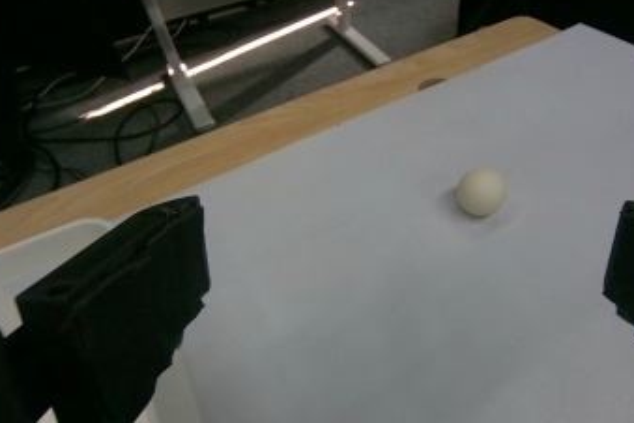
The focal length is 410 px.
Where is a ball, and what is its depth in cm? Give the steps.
Pixel: (481, 191)
Opposite edges: (455, 193), (505, 193)
Size in pixels = 505 - 455 = 50 px
Physical size ≈ 4.0 cm
Depth = focal length × physical size / size in pixels = 410 × 4.0 / 50 = 32.8 cm
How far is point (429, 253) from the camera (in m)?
0.325
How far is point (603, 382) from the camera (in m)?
0.256
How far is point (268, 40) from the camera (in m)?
1.877
